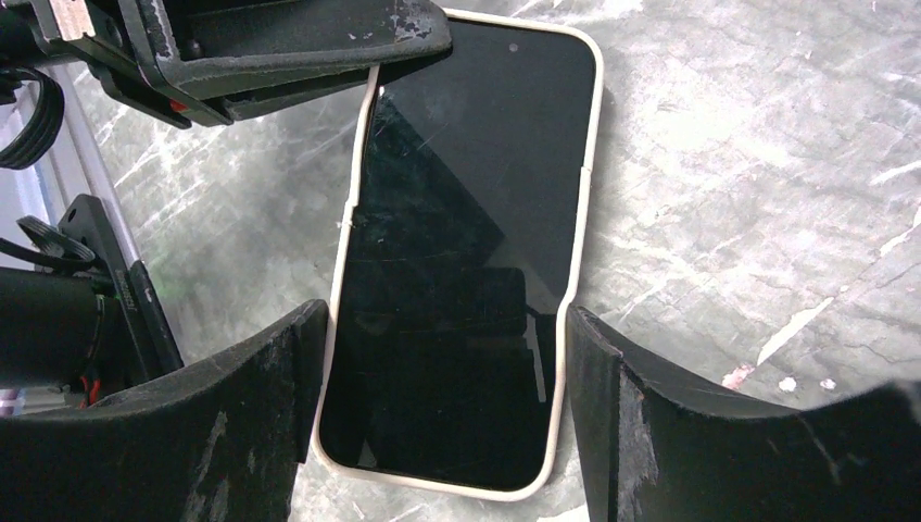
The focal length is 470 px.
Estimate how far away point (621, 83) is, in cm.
16.3
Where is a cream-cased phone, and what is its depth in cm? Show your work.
Position in the image: (467, 239)
Edge pixels: (341, 236), (578, 270)
Apparent size = sqrt((578 - 341)^2 + (270 - 236)^2) = 239 px
Real size: about 7.6 cm
Depth = focal length * real size / apparent size = 470 * 7.6 / 239 = 14.9 cm
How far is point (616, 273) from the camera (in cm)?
15.1
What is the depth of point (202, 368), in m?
0.093
